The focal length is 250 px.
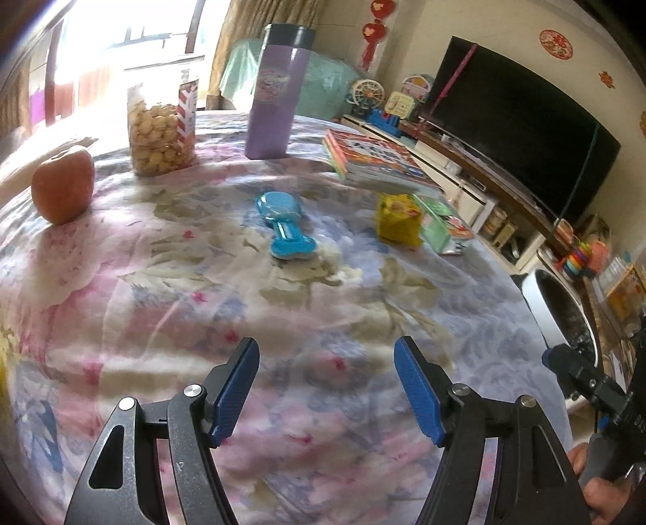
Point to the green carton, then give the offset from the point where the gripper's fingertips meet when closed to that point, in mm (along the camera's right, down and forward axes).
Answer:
[443,225], offset (124, -91, 111)

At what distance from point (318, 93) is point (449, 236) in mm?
1520

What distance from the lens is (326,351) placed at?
0.15 m

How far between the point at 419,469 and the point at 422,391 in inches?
3.26

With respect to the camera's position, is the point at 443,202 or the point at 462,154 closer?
the point at 443,202

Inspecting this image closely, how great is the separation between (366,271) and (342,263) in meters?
0.02

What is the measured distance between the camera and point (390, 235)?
0.23 meters

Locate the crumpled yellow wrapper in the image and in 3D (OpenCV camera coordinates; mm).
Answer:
(398, 219), at (64, -52, 212)

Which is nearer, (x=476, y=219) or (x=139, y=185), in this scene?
(x=139, y=185)

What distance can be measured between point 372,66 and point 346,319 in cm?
196.9

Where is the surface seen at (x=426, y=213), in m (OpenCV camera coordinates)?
(0.114, -0.073, 0.261)

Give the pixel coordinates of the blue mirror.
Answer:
(284, 225)

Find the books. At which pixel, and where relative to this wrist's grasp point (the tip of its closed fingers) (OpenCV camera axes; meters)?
[379,161], offset (0.074, -0.197, 0.186)

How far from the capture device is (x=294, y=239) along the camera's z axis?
0.19m

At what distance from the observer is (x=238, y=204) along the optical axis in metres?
0.21

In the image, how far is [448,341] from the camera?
0.574ft

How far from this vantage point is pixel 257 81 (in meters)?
0.21

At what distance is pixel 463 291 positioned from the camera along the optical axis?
0.22 m

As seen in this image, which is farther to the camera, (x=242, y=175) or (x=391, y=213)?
(x=242, y=175)

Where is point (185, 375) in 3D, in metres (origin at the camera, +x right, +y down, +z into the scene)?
(-0.078, 0.054, 0.114)

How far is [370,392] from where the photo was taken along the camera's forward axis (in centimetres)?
13.7

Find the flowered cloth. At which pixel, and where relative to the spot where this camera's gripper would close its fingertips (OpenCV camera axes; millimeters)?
(162, 291), offset (-107, -26, 7)
